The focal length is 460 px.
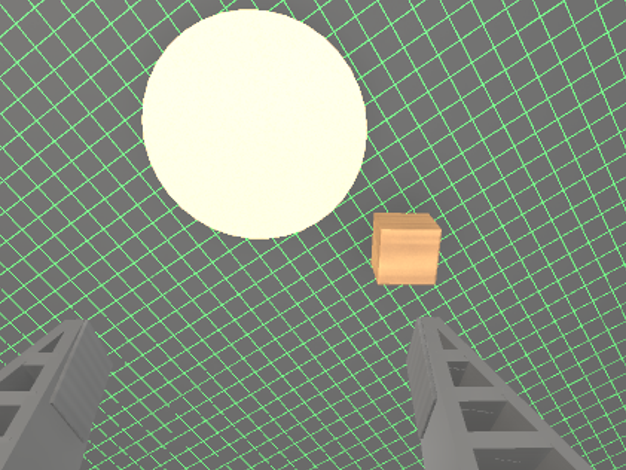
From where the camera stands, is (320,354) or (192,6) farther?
(320,354)

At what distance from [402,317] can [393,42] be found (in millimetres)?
138

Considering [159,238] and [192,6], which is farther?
[159,238]

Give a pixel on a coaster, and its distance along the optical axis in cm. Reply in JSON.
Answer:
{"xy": [255, 124], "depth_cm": 21.2}

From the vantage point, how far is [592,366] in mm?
262

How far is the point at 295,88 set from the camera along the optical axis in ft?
0.680

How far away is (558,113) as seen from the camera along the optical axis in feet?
0.706

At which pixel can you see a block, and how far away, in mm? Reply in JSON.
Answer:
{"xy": [405, 249], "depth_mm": 208}

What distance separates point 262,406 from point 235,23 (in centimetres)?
20.3

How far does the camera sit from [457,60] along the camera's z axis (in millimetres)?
207

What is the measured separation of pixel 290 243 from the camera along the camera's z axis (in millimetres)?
236

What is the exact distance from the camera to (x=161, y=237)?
23.5 cm

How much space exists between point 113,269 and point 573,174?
235 millimetres

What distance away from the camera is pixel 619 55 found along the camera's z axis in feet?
0.679

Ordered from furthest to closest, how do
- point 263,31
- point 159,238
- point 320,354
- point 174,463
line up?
1. point 174,463
2. point 320,354
3. point 159,238
4. point 263,31

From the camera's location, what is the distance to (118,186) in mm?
226

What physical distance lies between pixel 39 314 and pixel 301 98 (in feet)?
0.586

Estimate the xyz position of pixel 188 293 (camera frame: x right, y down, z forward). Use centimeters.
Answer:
(-6.6, 3.1, 24.5)

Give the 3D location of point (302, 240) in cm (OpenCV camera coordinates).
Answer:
(-0.5, 0.3, 23.5)
